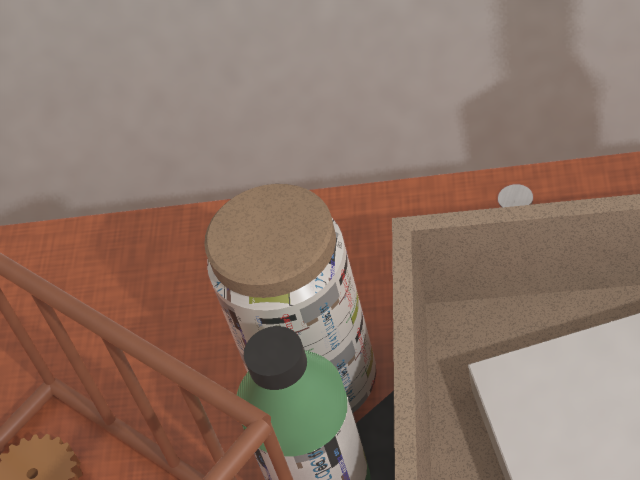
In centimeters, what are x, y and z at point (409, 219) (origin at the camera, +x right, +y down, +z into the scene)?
(5.3, -1.2, 77.9)

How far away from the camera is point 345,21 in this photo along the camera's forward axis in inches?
44.39

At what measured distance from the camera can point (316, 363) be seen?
681mm

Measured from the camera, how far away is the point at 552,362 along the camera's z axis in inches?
29.52

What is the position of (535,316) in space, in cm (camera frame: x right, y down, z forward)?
(13.1, 4.7, 80.7)

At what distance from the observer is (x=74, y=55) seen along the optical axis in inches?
45.66

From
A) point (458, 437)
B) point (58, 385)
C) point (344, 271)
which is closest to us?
point (344, 271)

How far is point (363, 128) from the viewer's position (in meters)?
1.227

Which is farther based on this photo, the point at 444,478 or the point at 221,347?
the point at 221,347

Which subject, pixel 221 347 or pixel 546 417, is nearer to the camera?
pixel 546 417

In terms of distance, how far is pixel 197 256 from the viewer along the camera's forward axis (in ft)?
2.924

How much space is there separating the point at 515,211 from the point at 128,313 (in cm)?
26.8

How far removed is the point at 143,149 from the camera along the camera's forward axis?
1251 mm

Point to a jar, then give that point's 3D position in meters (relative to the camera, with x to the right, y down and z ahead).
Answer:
[290,278], at (-0.015, 0.020, 0.680)

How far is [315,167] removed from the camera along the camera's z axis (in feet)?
4.163

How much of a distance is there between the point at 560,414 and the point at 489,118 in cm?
53.1

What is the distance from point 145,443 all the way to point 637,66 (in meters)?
0.603

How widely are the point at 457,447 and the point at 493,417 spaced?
3.7 centimetres
